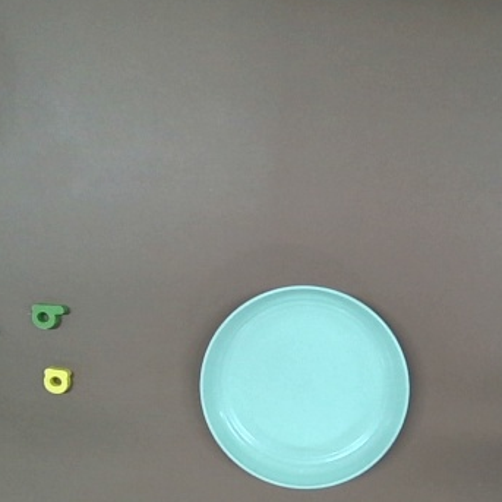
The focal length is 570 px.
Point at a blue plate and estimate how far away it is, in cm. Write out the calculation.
Location: (305, 388)
Edge pixels: (201, 387), (409, 387)
Size in the image = 409 - 201 = 208 px
Actual size ≈ 19.7 cm
Distance from the camera = focal length * actual size / size in the image = 570 * 19.7 / 208 = 54.0 cm
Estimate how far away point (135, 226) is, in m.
0.542
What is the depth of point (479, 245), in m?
0.532
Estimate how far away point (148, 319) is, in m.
0.557
